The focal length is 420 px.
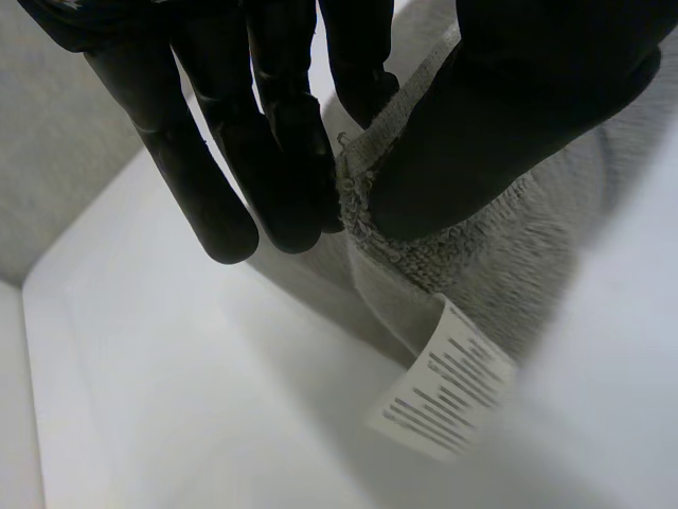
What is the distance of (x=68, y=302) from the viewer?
50.8cm

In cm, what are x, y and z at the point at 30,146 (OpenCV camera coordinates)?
(-43.5, -15.6, 57.9)

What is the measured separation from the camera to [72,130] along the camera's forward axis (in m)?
0.60

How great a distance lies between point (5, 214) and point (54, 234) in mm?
65

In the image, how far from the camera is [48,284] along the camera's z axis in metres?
0.56

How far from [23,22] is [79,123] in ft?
0.43

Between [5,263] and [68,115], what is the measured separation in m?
0.24

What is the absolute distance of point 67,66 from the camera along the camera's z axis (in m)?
0.57

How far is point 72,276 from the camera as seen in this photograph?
541 mm

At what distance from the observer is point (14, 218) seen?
598 millimetres

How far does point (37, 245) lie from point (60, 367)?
27.8 cm

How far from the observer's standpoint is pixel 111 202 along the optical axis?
1.993ft

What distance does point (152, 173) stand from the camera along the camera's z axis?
0.59 metres

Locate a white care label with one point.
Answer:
[445, 391]

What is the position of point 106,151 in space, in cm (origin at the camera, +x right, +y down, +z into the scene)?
(-36.0, -16.5, 63.6)
